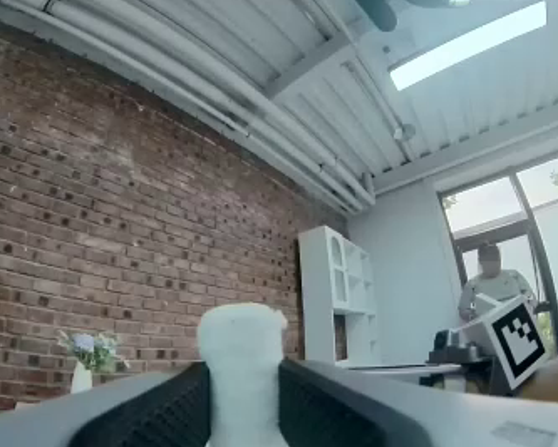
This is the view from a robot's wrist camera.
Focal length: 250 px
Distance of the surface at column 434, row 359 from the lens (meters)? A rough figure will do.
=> 0.2
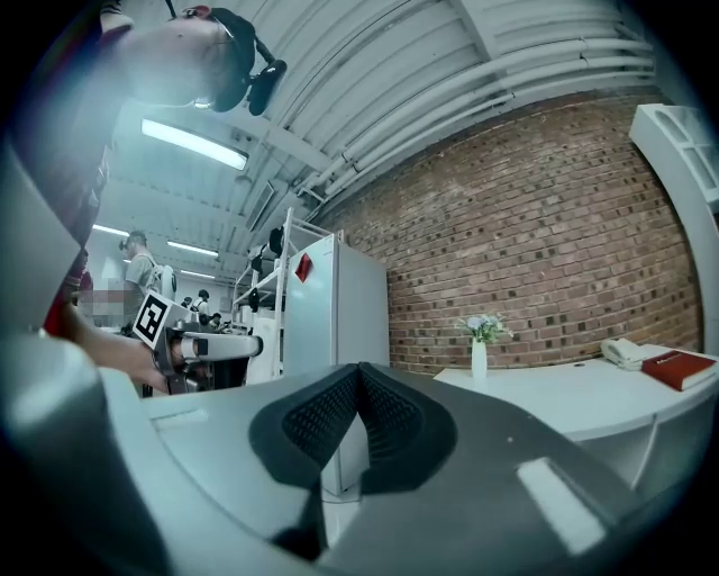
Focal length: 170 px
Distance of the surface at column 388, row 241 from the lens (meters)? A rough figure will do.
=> 1.4
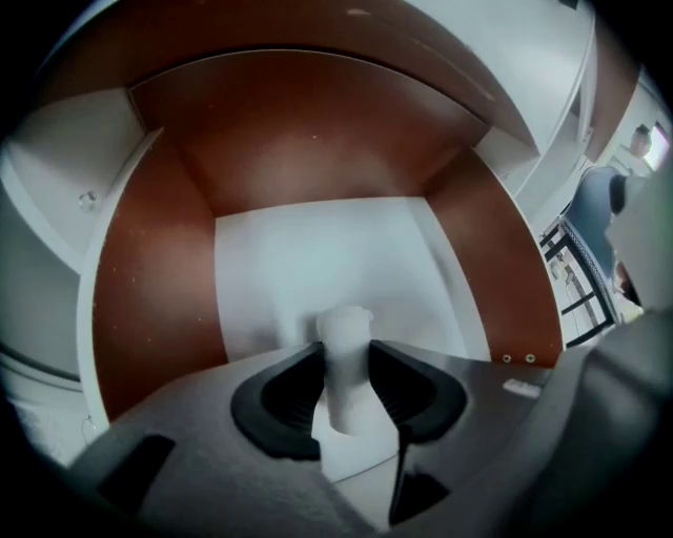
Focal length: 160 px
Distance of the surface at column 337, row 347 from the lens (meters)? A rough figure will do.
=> 0.1
